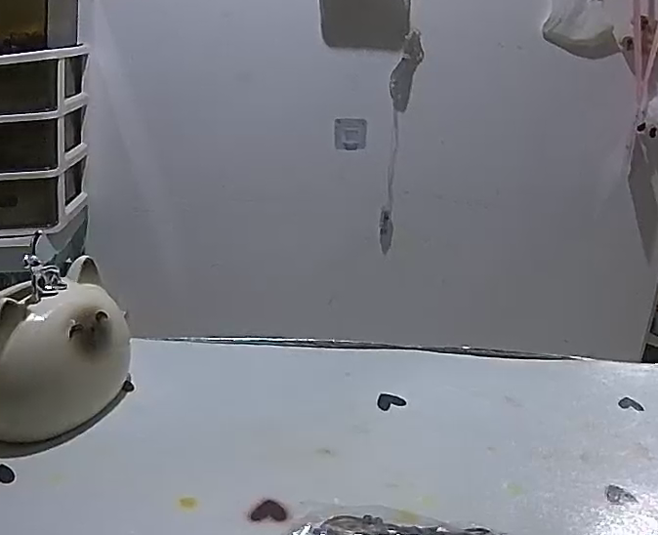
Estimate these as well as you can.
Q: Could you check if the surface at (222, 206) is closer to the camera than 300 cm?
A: yep
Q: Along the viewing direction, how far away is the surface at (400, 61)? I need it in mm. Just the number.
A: 1264
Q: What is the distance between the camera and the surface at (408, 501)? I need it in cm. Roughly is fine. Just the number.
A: 53
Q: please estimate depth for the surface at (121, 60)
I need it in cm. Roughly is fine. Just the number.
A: 123
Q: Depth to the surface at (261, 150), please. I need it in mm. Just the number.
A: 1309
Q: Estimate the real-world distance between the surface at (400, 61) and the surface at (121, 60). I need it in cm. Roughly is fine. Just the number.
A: 49
